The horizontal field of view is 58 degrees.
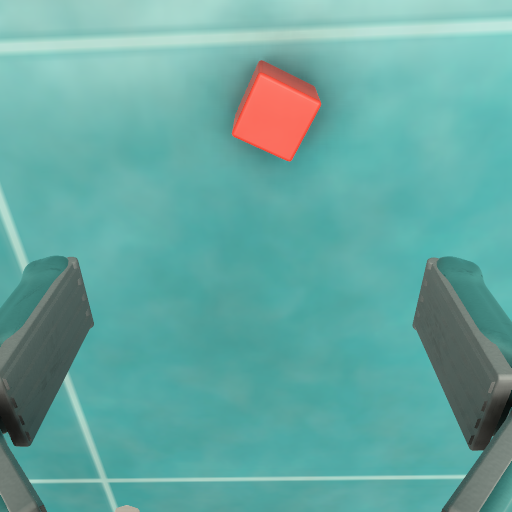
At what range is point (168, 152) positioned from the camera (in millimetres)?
282

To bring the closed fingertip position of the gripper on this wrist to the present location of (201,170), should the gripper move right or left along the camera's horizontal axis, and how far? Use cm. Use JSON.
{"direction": "left", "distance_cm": 3.3}

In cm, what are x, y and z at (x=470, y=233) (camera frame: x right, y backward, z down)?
(14.2, -30.9, -1.5)

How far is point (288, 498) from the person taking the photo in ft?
1.58

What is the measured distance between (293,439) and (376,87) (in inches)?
12.38

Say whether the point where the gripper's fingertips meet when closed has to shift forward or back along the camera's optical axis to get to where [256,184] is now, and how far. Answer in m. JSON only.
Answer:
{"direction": "forward", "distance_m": 0.156}

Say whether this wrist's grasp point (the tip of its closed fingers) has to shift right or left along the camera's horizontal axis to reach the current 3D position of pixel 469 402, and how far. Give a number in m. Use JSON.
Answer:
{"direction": "right", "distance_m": 0.048}

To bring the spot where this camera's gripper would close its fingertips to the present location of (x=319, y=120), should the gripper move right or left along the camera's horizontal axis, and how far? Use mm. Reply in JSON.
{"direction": "right", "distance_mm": 38}

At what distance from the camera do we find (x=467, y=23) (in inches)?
9.52

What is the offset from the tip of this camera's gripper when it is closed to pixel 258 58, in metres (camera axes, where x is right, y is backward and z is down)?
(0.003, -0.116, -0.117)

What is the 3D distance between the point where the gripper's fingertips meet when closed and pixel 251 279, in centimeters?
19.6

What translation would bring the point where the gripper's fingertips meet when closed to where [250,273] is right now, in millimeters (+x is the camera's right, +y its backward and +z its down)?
(-3, -193, 2)

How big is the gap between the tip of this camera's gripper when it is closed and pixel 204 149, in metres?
0.17

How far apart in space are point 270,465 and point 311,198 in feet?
0.94

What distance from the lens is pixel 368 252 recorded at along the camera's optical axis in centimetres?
31.8

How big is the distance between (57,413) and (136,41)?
0.32m

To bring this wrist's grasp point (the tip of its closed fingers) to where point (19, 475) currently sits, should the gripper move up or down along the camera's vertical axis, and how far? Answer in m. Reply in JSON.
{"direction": "down", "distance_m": 0.025}

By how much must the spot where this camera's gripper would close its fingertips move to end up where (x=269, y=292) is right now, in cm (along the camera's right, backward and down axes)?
(1.1, -20.2, 1.7)

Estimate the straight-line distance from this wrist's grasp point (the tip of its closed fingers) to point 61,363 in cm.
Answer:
5.5

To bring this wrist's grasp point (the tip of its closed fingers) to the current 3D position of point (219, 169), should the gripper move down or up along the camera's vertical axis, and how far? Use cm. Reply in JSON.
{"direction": "up", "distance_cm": 6.3}
